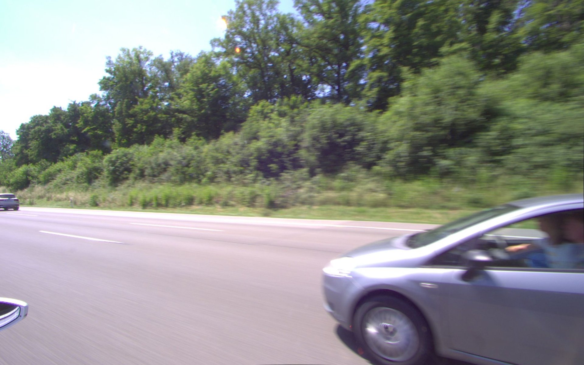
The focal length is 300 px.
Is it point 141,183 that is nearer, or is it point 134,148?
point 141,183

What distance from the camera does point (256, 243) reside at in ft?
29.1

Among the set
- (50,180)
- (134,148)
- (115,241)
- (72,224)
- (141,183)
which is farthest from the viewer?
(50,180)

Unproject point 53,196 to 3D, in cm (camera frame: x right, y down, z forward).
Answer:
(-3525, 117, 4411)

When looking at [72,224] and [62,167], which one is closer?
[72,224]

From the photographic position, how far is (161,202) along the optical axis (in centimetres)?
2914

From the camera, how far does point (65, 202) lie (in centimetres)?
3988

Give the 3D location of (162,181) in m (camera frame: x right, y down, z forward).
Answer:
(-14.23, -0.70, 32.81)

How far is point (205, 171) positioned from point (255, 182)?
7588 mm

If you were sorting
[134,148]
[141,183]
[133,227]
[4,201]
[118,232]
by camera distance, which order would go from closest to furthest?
[118,232], [133,227], [4,201], [141,183], [134,148]

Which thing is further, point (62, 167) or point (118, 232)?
point (62, 167)

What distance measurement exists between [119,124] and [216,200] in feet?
123

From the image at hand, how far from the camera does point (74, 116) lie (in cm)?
5997

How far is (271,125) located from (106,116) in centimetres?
4647

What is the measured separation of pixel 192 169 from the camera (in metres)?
31.2

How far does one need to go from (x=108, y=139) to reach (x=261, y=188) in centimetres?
4730

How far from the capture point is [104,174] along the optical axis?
4103cm

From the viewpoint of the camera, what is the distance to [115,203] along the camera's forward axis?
33.7 m

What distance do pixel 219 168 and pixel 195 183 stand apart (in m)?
2.84

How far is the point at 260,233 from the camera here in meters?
11.1

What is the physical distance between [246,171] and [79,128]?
51348mm

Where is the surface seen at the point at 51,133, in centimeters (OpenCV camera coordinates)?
(-4517, -980, 5599)

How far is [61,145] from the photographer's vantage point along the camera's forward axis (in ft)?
203
